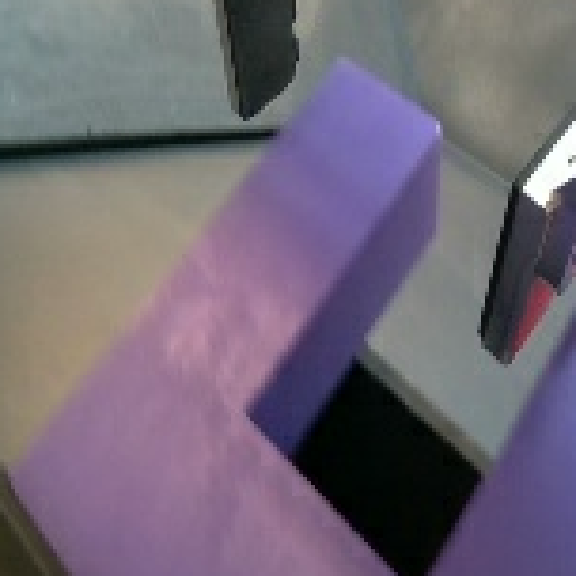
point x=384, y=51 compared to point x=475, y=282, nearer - Point x=475, y=282.
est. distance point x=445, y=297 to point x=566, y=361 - 20.9 centimeters.
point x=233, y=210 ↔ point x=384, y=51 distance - 44.2 centimeters.
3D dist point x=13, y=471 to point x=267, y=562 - 5.0 centimeters.
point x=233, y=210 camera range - 12.8 centimeters.
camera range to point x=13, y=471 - 11.2 centimeters.
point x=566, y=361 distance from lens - 10.5 centimeters.
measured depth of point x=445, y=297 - 31.1 centimeters.
